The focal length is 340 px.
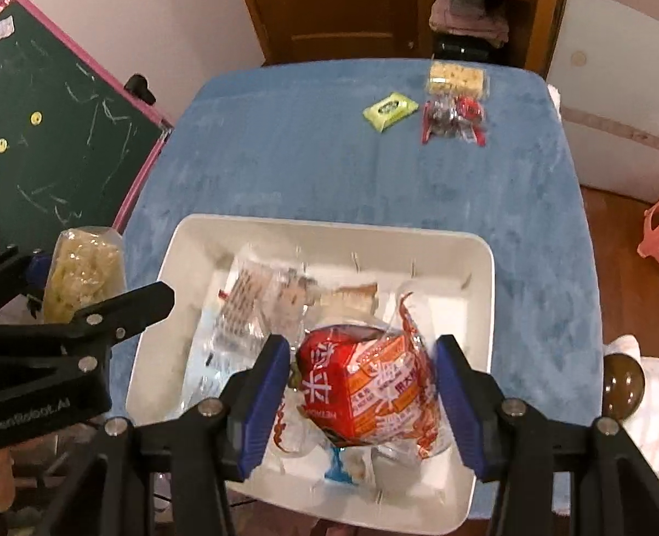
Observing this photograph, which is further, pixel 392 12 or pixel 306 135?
pixel 392 12

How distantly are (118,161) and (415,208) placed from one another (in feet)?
2.319

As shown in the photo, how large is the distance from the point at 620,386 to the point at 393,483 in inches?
14.08

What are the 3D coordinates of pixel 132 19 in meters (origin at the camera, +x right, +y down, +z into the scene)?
(-0.698, -0.818, 0.750)

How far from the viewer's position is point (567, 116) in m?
0.778

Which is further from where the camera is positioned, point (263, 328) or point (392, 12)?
point (392, 12)

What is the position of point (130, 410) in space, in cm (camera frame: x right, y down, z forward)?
(-19.3, 13.6, 25.9)

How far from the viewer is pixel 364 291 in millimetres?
329

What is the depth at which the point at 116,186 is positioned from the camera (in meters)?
0.671

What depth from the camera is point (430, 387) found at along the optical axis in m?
0.107

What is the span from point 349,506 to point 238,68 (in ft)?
5.705

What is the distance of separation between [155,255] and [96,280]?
1.149ft

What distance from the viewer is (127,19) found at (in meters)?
0.732

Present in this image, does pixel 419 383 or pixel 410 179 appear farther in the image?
pixel 410 179

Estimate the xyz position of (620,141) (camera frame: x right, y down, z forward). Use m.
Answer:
(0.973, -0.422, 0.747)

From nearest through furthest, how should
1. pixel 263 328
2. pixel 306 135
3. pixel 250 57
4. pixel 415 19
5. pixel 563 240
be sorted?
pixel 263 328 → pixel 563 240 → pixel 306 135 → pixel 415 19 → pixel 250 57

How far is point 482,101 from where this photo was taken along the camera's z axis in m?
0.423

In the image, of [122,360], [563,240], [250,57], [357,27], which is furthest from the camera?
[250,57]

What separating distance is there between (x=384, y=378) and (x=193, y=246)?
312mm

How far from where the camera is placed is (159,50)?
92.8 centimetres

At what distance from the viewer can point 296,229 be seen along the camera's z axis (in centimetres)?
31.0

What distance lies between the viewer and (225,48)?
126.2 centimetres

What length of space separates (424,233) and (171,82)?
1.249m
